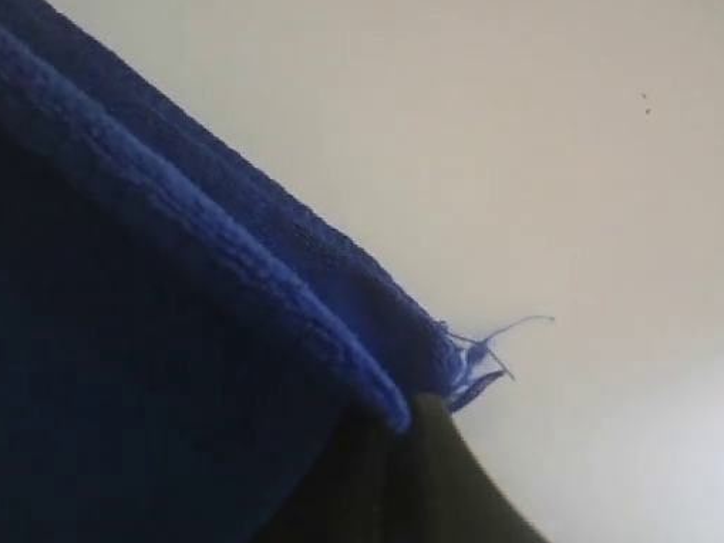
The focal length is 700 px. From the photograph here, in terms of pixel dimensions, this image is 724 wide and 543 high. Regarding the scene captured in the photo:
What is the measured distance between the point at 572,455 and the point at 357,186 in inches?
3.70

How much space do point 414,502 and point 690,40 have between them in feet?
0.819

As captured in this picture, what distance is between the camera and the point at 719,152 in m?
0.251

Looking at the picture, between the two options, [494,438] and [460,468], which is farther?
[494,438]

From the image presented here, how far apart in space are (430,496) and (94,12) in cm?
16.7

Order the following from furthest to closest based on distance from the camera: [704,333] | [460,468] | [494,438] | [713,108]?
[713,108] → [704,333] → [494,438] → [460,468]

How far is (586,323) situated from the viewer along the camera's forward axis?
0.672 ft

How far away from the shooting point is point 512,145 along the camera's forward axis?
0.222m

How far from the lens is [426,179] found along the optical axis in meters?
0.206

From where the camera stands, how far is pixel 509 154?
0.722 ft

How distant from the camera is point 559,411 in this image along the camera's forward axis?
191 millimetres

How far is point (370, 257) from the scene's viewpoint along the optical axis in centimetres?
18.8

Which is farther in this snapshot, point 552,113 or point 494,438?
point 552,113

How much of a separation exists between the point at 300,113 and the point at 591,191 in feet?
0.318

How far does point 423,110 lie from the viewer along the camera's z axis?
0.216m

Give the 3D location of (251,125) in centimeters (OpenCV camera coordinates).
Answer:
(-3.1, -4.0, 19.5)

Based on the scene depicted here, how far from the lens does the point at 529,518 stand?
17.7cm

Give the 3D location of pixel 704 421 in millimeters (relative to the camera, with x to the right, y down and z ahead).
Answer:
(101, 44, 205)

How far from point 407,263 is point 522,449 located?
2.29 inches

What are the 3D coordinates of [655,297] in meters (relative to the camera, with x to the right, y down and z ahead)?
(0.092, 0.008, 0.216)

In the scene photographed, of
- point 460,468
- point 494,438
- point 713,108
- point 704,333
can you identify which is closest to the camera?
point 460,468

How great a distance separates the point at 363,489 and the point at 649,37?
23.8 centimetres
